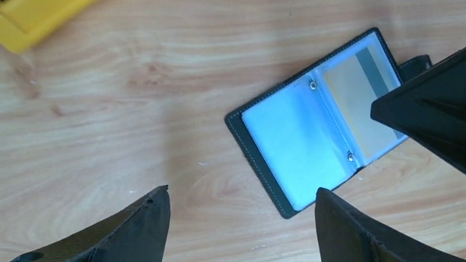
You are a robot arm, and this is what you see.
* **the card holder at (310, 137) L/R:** right
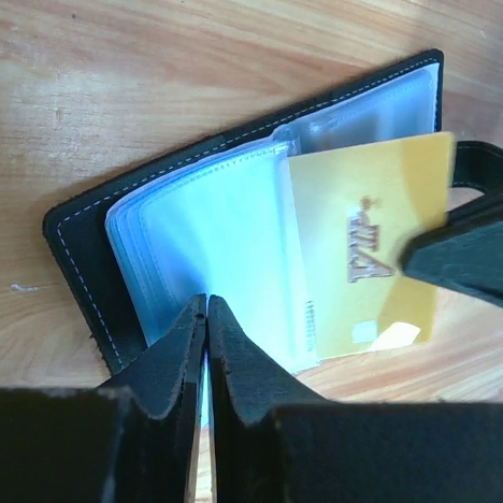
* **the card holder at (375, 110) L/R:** right
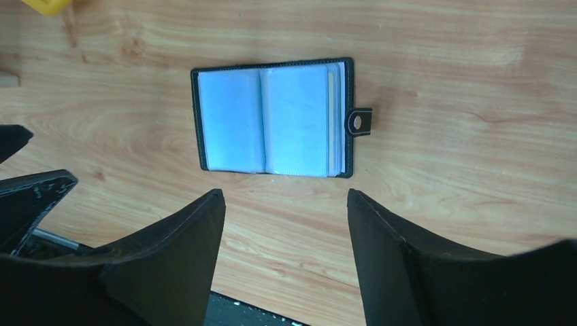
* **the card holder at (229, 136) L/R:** left
